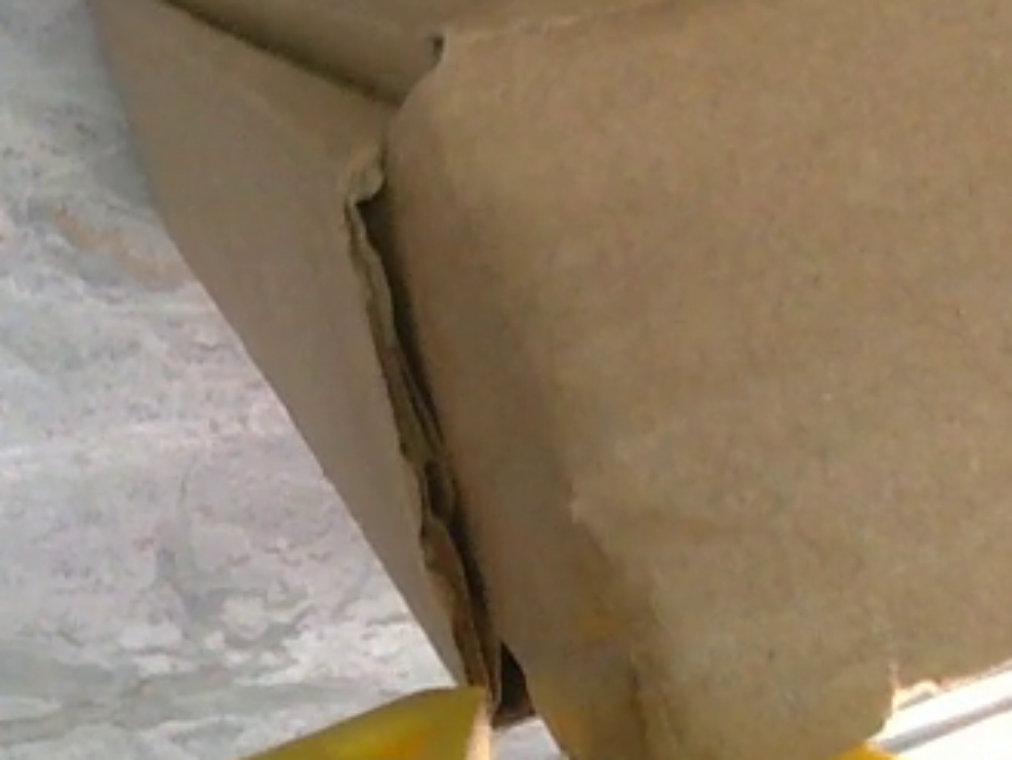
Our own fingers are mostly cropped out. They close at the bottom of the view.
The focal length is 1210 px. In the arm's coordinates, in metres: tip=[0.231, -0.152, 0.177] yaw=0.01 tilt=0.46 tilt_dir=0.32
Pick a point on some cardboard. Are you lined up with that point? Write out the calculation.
Cardboard: at (801, 256)
Spot straight below the gripper: (501, 677)
Gap right in the image ≈ 0.020 m
Gap up in the image ≈ 0.037 m
Image right, in the arm's axes = (cos(yaw), sin(yaw)) = (cos(0.01), sin(0.01)) = (1.000, 0.010)
Image up, in the arm's axes = (-sin(yaw), cos(yaw)) = (-0.010, 1.000)
Move = gap right · image right + gap up · image up = 0.020 · (1.000, 0.010) + 0.037 · (-0.010, 1.000) = (0.020, 0.037) m
Goal = tip + move = (0.231, -0.152) + (0.020, 0.037) = (0.251, -0.115) m
Distance to move = √(0.020² + 0.037²) = 0.042 m
Lined up (within 0.02 m)? 0.042 ≥ 0.02, so no
